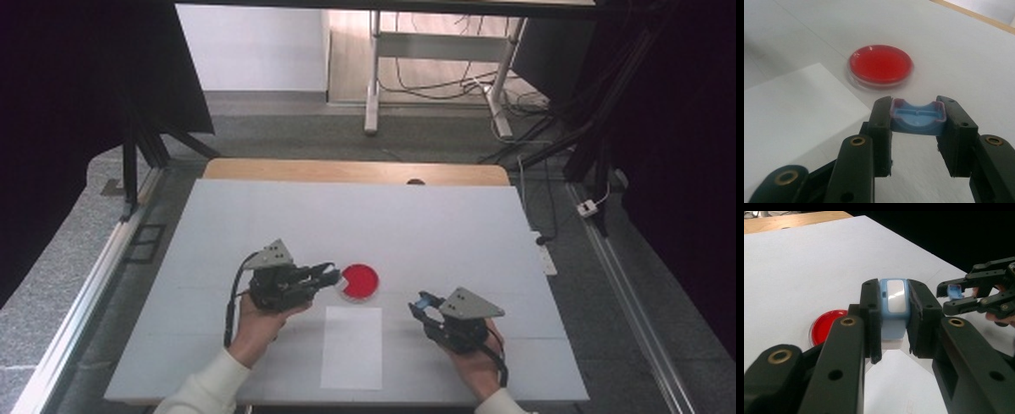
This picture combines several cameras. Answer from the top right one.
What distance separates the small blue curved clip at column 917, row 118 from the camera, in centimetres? The small blue curved clip at column 917, row 118 sits about 7.7 centimetres away.
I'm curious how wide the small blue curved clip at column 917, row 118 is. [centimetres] About 1.2 centimetres, judging by the image.
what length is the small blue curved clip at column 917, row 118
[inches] About 0.9 inches.
